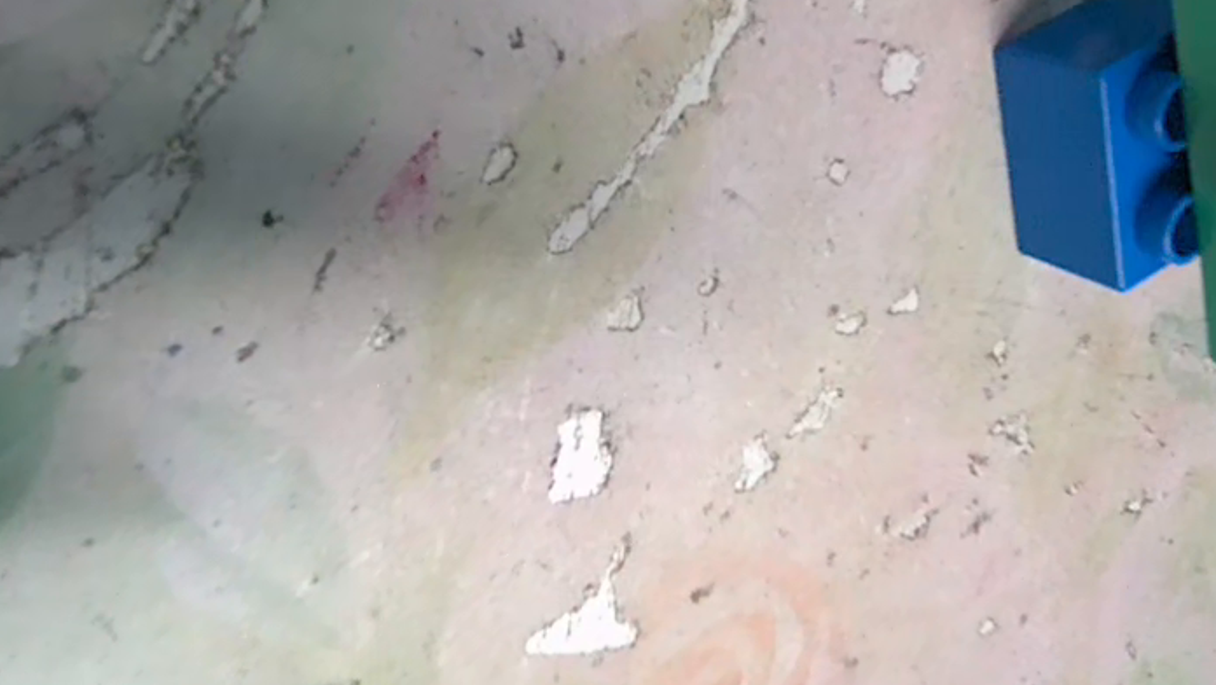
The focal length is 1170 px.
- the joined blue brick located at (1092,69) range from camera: 15.0 cm
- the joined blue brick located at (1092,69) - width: 2.3 cm
